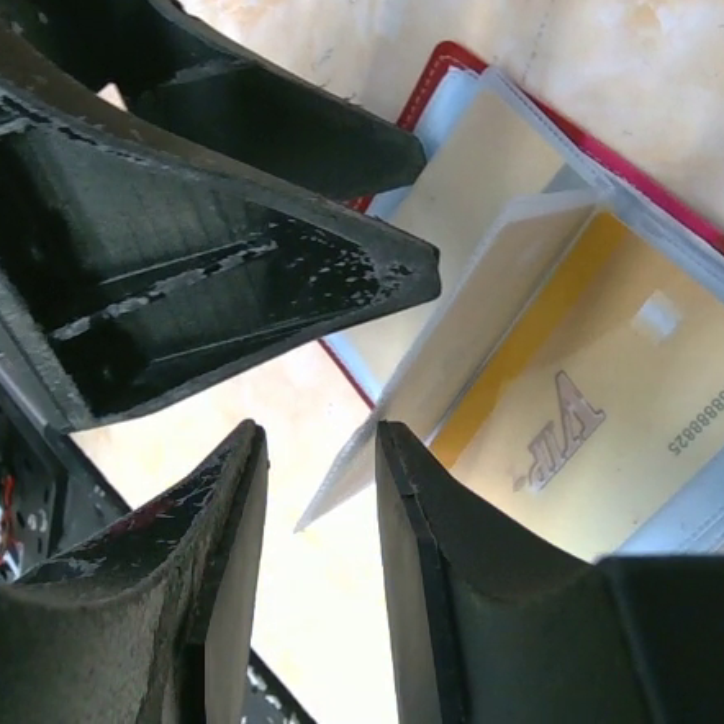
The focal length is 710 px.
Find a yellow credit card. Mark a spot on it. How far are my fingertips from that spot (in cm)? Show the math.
Where the fingertips would meet: at (323, 433), depth ≈ 14.9 cm
Yellow credit card: at (629, 375), depth ≈ 16.4 cm
Forward = object depth − fingertip depth = 16.4 − 14.9 = 1.5 cm
Right of the fingertips ≈ 7.1 cm
Down from the fingertips ≈ -1.1 cm
Total distance = √(forward² + right² + down²) = √(1.5² + 7.1² + (-1.1)²) = 7.3 cm
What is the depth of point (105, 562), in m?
0.076
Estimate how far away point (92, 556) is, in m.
0.078
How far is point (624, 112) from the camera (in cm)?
16.9
